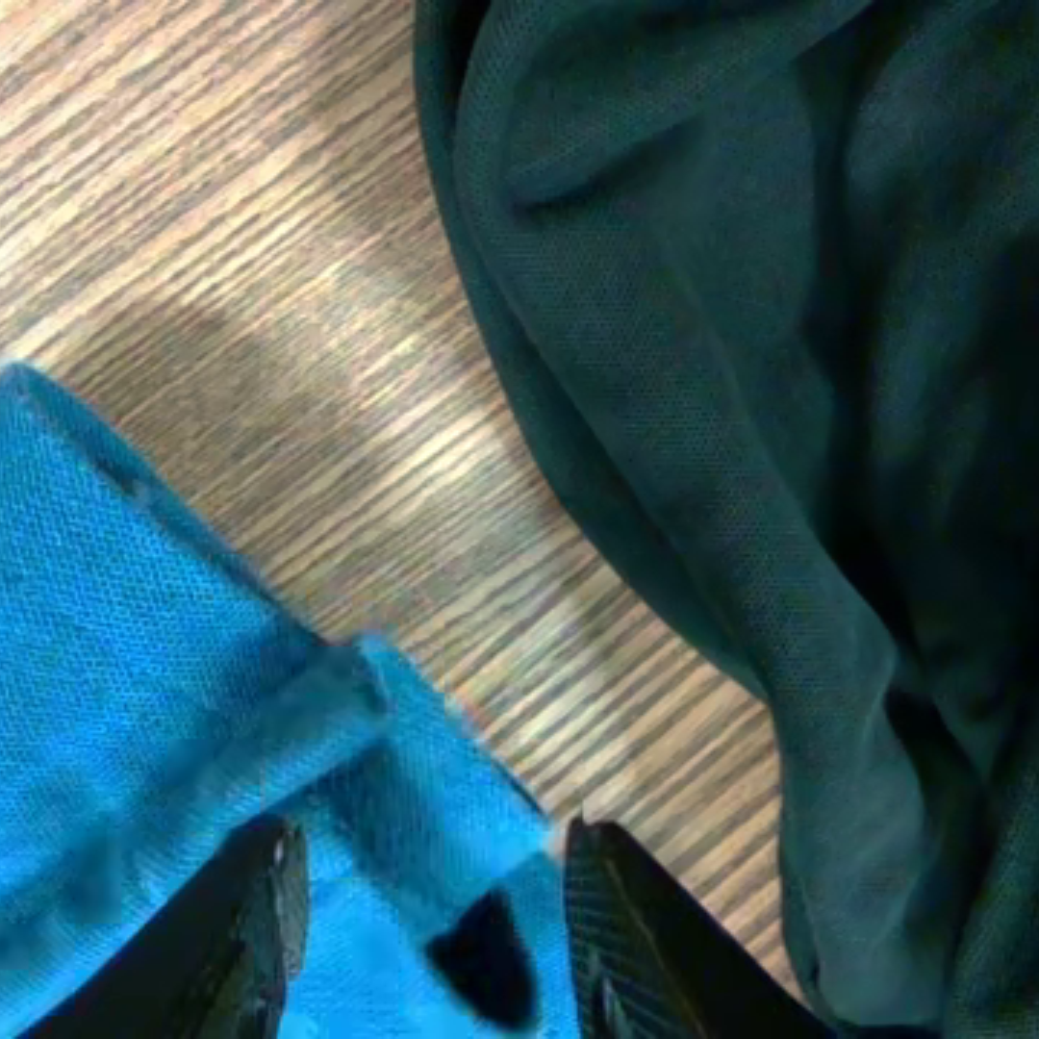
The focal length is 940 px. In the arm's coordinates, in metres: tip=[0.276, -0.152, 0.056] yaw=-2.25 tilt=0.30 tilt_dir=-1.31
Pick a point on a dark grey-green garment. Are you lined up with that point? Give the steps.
Dark grey-green garment: pixel (878, 434)
Spot straight below the gripper: (389, 723)
Error right in the image ≈ 0.085 m
Error up in the image ≈ 0.036 m
Image right, in the arm's axes = (cos(yaw), sin(yaw)) = (cos(-2.25), sin(-2.25)) = (-0.628, -0.778)
Image up, in the arm's axes = (-sin(yaw), cos(yaw)) = (0.778, -0.628)
Move = error right × image right + error up × image up = 0.085 × (-0.628, -0.778) + 0.036 × (0.778, -0.628) = (-0.025, -0.089) m
Goal = tip + move = (0.276, -0.152) + (-0.025, -0.089) = (0.251, -0.241) m
Distance to move = √((-0.025)² + (-0.089)²) = 0.092 m
Lined up (within 0.02 m)? 0.092 ≥ 0.02, so no
